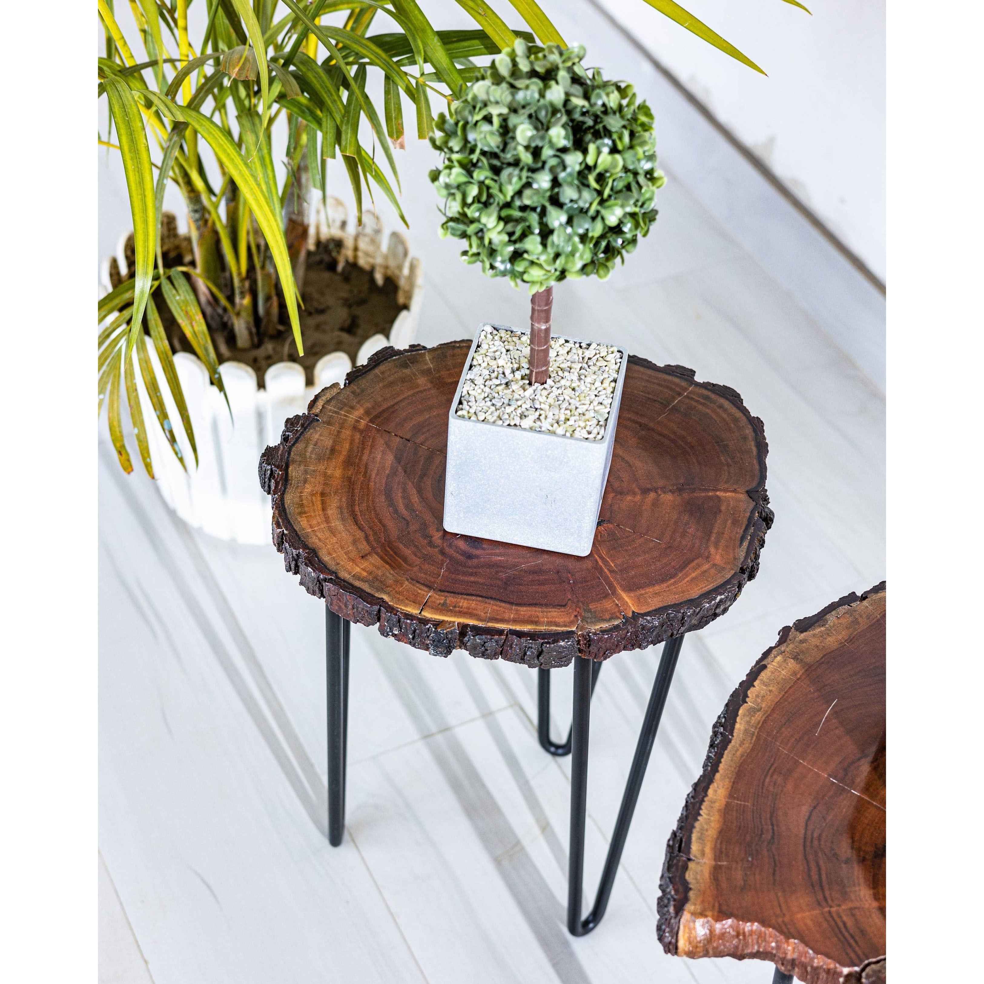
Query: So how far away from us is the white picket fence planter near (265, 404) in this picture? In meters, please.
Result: Somewhere near 1.893 m.
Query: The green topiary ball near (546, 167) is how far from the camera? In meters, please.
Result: The green topiary ball near (546, 167) sits about 1.177 m away.
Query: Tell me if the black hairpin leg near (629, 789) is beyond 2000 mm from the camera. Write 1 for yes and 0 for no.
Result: 0
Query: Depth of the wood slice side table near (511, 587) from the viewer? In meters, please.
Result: Estimated at 1.363 m.
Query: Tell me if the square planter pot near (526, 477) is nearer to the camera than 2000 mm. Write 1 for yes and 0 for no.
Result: 1
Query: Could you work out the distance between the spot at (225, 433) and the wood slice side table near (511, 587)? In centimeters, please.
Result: Approximately 65.7 cm.
